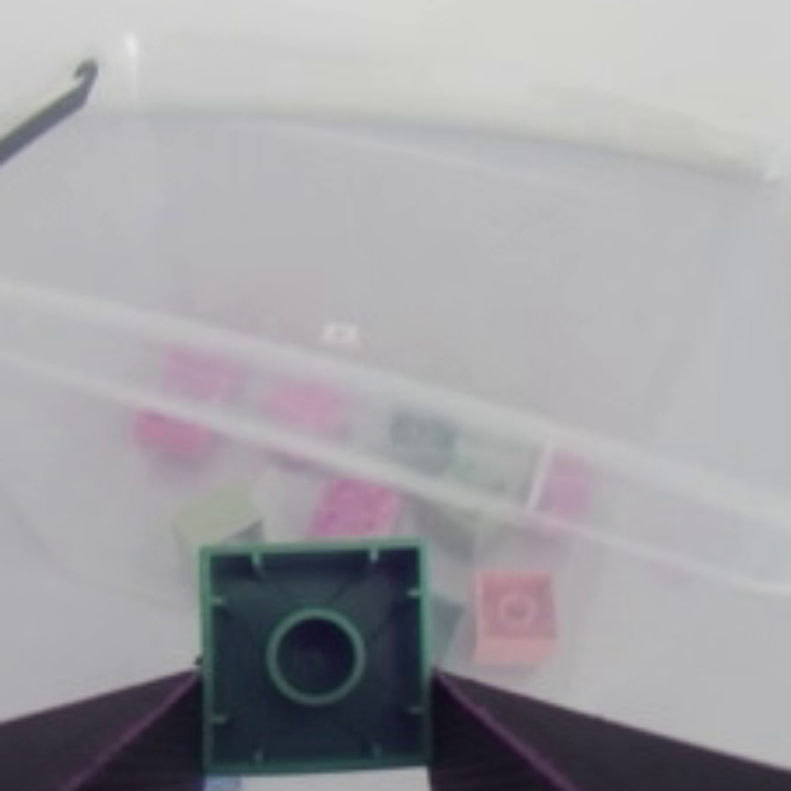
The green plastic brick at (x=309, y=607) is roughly 29 mm across.
